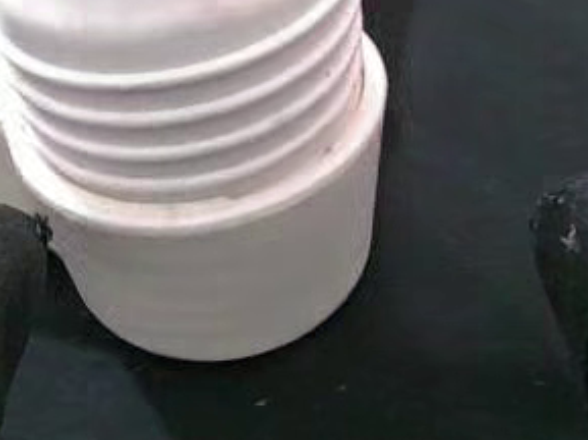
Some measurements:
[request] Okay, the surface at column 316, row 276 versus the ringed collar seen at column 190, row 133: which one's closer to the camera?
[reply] the ringed collar seen at column 190, row 133
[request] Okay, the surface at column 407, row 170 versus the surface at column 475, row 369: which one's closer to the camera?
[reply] the surface at column 475, row 369
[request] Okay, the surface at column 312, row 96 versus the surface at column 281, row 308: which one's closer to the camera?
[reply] the surface at column 312, row 96
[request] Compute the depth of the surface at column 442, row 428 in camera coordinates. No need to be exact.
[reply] 13 cm
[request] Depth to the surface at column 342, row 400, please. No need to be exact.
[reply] 13 cm
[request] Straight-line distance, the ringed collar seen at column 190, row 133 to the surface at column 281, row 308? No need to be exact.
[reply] 4 cm
